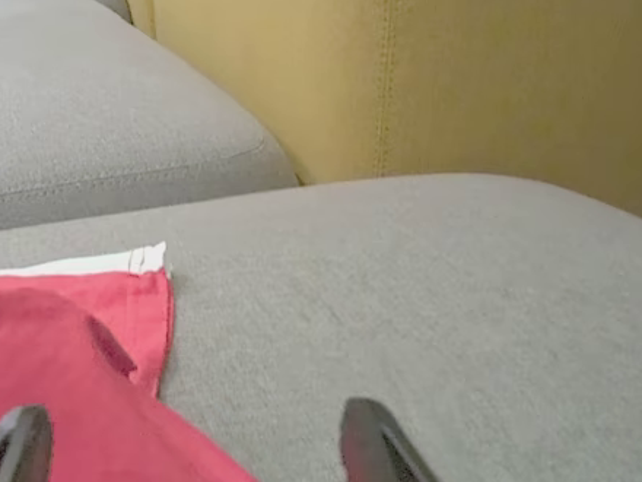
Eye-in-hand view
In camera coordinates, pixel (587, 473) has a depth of 9 inches.
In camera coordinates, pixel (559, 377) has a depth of 11 inches.
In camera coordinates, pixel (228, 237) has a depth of 15 inches.
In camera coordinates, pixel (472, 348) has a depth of 11 inches.
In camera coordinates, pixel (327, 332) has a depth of 11 inches.
